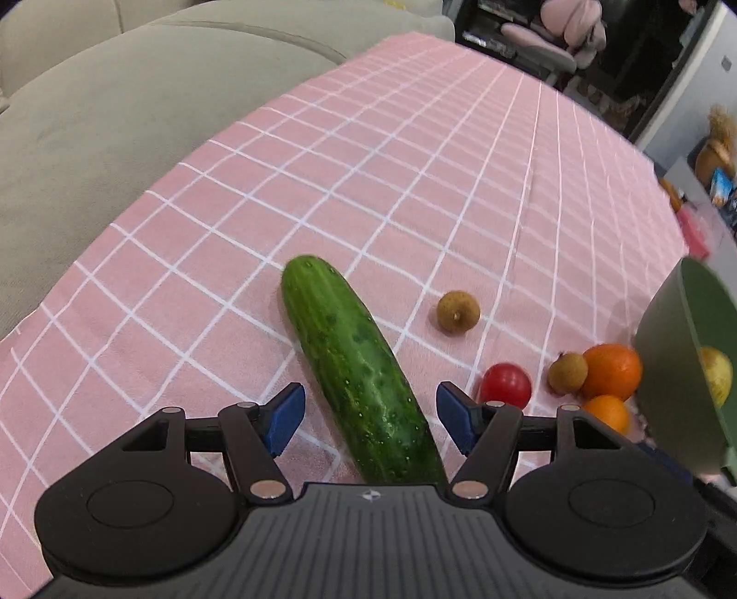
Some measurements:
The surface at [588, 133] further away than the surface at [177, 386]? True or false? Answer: True
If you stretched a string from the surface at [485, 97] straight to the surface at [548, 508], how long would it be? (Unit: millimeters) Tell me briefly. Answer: It's about 554 mm.
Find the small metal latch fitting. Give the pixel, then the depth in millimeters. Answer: I don't see any small metal latch fitting in this image.
